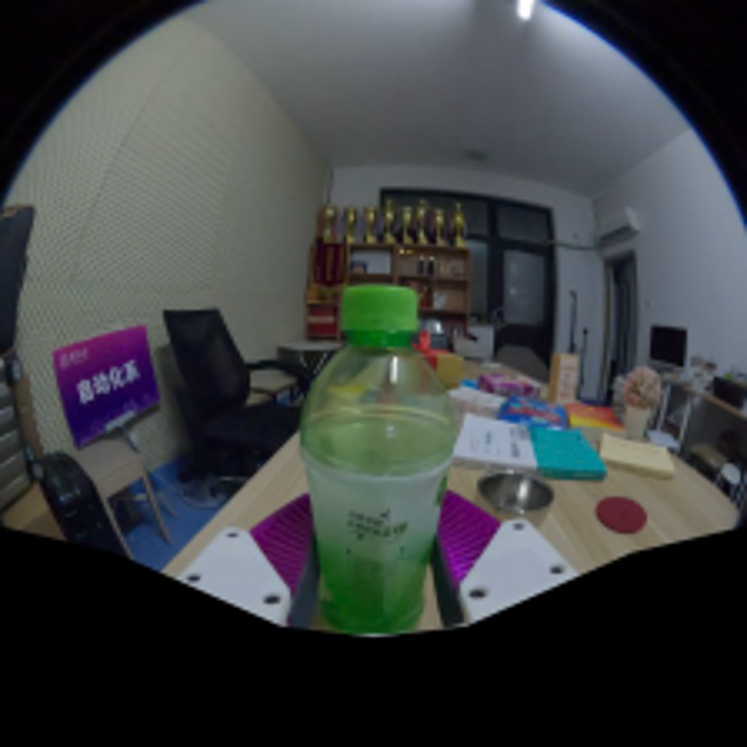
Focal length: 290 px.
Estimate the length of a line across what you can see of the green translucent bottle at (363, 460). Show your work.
True span ~ 4.4 cm
Endpoints: (305, 460), (448, 460)
Span in the image = 448 - 305 = 143 px
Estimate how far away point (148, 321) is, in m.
1.071
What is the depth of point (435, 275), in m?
3.069
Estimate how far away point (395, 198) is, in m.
3.002
